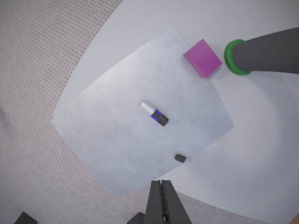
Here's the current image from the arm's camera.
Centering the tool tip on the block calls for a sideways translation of 10.5 centimeters right.
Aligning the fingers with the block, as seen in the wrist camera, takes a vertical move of 12.1 centimeters up.
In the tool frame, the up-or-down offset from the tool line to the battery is 0.4 centimeters up.
